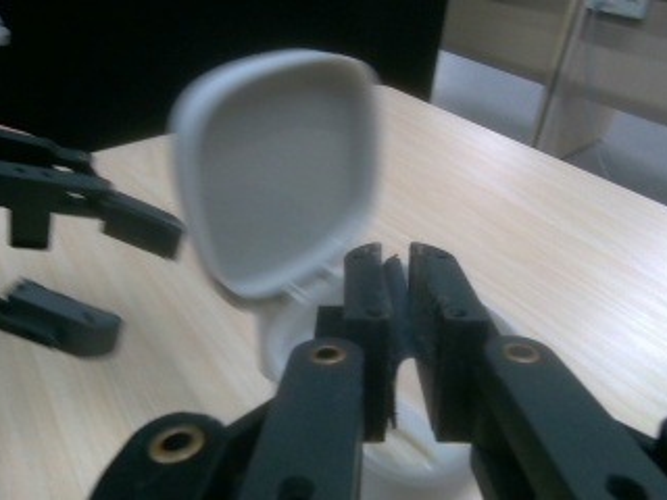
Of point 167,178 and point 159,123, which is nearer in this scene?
point 167,178

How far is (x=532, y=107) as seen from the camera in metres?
2.10

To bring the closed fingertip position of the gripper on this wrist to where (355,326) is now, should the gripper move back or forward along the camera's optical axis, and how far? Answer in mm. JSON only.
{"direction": "back", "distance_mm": 37}

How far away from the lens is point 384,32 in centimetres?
114.6

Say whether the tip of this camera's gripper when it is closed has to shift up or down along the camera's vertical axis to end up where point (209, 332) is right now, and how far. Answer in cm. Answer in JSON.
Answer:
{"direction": "down", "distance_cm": 4.5}

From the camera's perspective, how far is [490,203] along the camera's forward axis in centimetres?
40.4

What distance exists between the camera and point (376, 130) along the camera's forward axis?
16.5 cm

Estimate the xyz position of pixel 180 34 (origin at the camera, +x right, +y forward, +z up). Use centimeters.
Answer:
(-24.3, 73.0, 34.4)

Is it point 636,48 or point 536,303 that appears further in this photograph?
point 636,48

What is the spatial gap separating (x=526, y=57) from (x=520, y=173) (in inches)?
57.89

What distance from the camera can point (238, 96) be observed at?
12.0 centimetres

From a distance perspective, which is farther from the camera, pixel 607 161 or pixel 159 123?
pixel 607 161

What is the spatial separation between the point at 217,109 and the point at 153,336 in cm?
20.4

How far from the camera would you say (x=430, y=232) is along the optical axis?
0.37m

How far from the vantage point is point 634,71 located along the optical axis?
140.6 centimetres

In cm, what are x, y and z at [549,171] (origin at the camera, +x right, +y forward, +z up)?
(22.1, 45.3, 8.0)

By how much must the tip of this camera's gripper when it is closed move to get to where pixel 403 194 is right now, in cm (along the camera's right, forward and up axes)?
(5.0, 29.9, 5.7)

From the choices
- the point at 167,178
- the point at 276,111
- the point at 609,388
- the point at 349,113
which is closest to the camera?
the point at 276,111

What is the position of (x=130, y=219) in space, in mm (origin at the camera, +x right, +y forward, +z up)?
(-99, 226, 15)

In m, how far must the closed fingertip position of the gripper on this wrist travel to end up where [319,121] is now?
0.06

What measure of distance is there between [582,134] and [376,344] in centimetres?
215.8

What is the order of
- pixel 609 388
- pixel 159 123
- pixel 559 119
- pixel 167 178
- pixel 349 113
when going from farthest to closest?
pixel 559 119
pixel 159 123
pixel 167 178
pixel 609 388
pixel 349 113

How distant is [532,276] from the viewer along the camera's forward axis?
32.7cm

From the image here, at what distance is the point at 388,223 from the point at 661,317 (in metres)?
0.21

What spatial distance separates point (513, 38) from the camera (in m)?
1.67

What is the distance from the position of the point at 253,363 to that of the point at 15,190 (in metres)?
0.15
